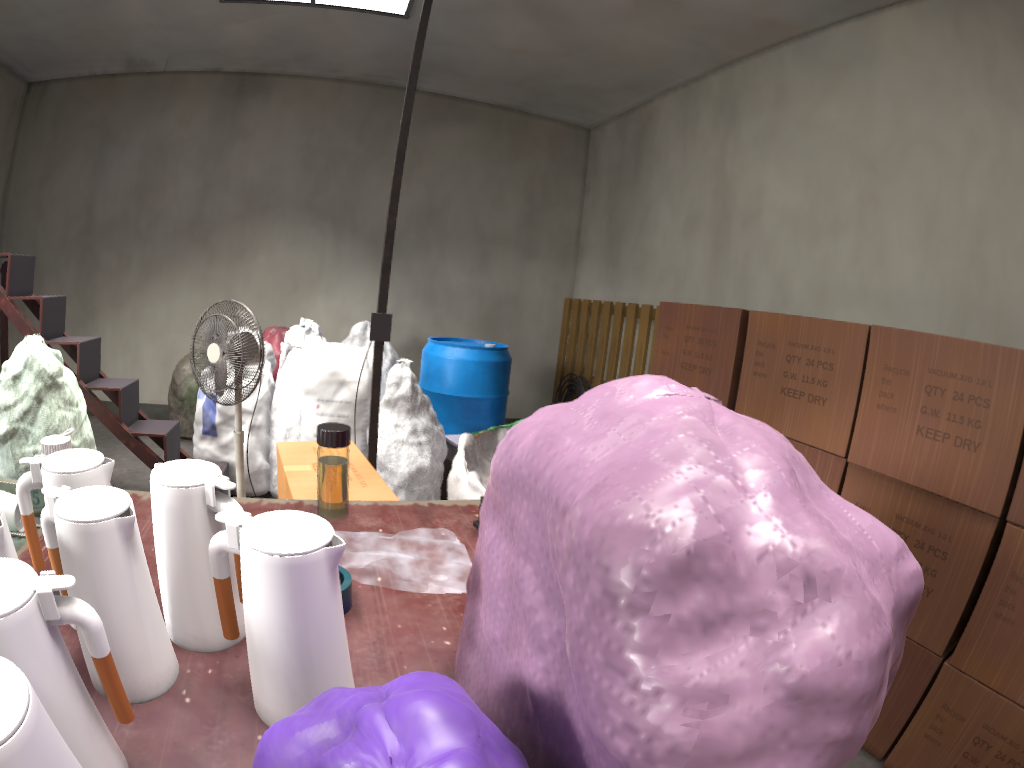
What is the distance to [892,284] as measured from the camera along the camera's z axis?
5.770 ft

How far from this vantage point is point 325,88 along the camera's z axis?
11.555 feet

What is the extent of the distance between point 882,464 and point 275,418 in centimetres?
275.0

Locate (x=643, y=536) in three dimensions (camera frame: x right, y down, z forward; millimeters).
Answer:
(72, 83, 259)

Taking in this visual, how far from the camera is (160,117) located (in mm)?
3060

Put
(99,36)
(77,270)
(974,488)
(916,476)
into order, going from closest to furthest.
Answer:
(974,488), (916,476), (99,36), (77,270)

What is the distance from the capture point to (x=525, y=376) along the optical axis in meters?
4.65

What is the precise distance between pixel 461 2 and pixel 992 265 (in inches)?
118.93

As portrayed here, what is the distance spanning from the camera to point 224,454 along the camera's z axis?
242.6 centimetres

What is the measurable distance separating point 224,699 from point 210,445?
7.714 feet

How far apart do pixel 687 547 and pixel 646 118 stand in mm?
4095

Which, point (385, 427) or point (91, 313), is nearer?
point (385, 427)

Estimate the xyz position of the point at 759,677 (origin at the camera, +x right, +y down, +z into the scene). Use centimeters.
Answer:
(12.9, 15.3, 21.0)

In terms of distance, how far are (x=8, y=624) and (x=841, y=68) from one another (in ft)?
10.57

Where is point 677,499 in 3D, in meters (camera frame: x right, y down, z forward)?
(0.095, 0.066, 0.273)

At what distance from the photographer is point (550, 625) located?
35.5 cm

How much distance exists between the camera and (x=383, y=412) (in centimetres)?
250.0

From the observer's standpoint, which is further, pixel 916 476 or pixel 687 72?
pixel 687 72

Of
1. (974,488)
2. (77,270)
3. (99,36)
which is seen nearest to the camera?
(974,488)

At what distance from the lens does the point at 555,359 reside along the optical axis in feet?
15.50

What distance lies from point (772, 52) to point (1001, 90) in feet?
4.92

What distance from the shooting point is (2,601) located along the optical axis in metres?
0.22

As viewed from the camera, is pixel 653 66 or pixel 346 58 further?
pixel 346 58
